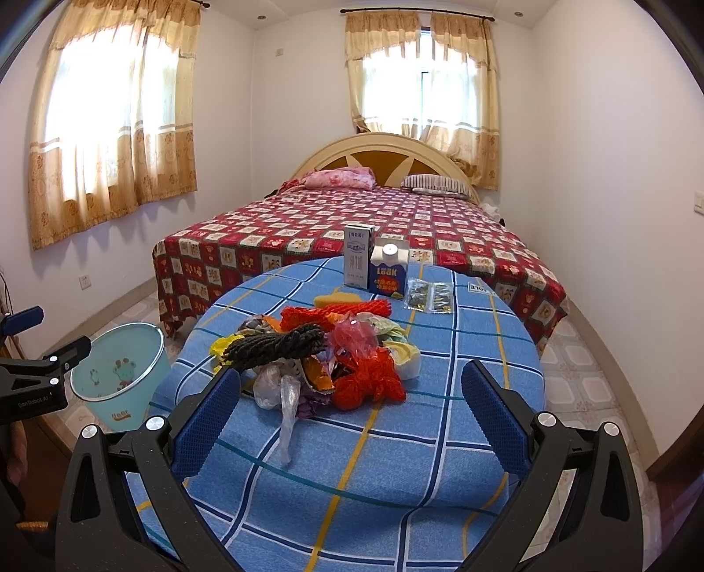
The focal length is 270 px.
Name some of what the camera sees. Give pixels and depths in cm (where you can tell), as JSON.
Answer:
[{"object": "clear plastic bag", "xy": [286, 405]}, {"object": "counter", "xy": [440, 444], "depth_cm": 22.9}]

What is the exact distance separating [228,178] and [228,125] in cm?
58.8

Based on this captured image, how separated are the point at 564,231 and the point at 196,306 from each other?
2.570m

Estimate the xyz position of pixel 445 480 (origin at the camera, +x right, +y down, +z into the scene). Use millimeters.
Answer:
(90, 177, 193)

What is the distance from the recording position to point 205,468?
0.652 ft

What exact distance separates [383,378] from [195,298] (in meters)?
1.103

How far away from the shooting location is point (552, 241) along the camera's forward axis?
72.41 inches

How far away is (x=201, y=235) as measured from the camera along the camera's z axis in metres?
0.996

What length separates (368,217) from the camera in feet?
3.970

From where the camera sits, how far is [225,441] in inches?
8.98

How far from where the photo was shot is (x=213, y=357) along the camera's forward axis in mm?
345

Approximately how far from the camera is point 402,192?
7.329 ft

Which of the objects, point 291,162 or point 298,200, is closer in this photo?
point 298,200

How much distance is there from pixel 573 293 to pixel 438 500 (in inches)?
80.82

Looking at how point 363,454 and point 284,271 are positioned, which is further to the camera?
point 284,271

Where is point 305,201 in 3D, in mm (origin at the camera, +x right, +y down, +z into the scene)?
(-286, -582, 1733)

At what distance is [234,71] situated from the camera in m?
2.006

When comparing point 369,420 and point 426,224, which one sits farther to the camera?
point 426,224
